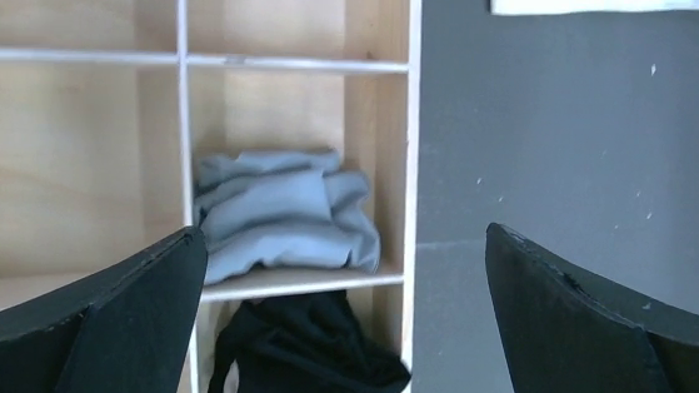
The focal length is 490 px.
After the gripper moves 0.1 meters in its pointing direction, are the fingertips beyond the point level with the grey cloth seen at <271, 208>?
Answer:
yes
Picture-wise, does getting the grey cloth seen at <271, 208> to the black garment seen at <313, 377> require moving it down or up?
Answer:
down
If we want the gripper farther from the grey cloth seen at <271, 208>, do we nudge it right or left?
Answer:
right
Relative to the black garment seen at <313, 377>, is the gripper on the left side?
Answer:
no
